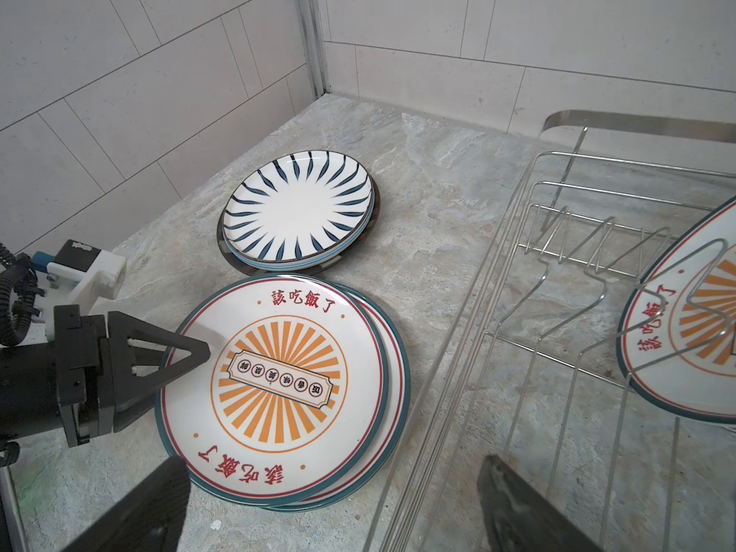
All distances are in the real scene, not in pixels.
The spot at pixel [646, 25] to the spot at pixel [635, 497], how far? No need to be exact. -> 440 mm.
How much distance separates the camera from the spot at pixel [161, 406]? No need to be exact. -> 244 mm.
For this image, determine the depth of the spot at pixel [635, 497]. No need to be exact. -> 236 mm.
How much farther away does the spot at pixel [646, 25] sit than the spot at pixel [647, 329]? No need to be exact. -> 118 mm.
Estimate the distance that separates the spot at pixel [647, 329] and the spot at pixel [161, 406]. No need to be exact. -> 411 mm.
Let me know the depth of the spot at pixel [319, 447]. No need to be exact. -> 238 mm.
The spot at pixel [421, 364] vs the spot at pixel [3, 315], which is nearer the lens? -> The spot at pixel [3, 315].
